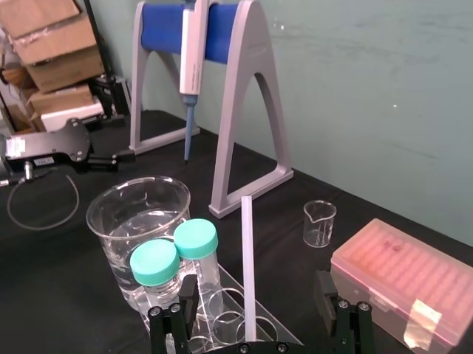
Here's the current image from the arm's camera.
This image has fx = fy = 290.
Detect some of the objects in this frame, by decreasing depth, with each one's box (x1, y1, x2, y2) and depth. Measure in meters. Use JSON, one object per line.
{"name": "brown cardboard box", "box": [27, 46, 103, 93], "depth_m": 1.550}
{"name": "brown cardboard box", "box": [30, 85, 94, 115], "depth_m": 1.536}
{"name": "brown cardboard box", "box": [13, 15, 96, 65], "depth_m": 1.482}
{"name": "small glass beaker", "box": [303, 201, 337, 248], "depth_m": 0.374}
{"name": "white blue pipette", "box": [180, 0, 214, 162], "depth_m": 0.357}
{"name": "gray blue pipette stand", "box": [130, 0, 293, 218], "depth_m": 0.345}
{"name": "small glass beaker", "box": [86, 176, 191, 310], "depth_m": 0.312}
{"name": "pink pipette tip box", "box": [331, 219, 473, 354], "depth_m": 0.254}
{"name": "white plastic strip", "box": [404, 299, 442, 351], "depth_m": 0.236}

